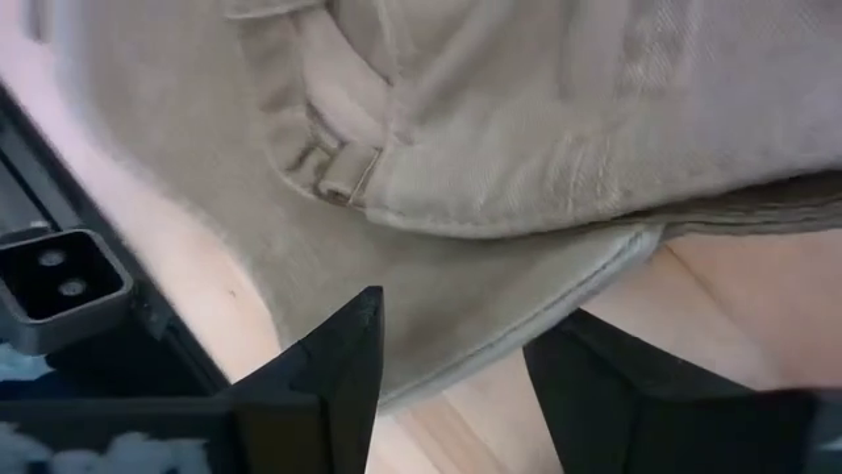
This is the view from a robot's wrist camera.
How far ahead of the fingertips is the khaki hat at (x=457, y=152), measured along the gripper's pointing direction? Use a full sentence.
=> Along the tool axis, the khaki hat at (x=457, y=152) sits beyond the tool tip by 1.0 in.
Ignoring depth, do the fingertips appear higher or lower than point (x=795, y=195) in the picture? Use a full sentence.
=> The fingertips are lower in the picture.
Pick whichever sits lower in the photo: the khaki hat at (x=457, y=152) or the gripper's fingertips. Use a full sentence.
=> The gripper's fingertips are lower in the photo.
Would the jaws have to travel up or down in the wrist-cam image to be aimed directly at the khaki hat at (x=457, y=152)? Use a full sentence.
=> In the wrist camera image, pointing straight at the khaki hat at (x=457, y=152) requires the gripper to move up.
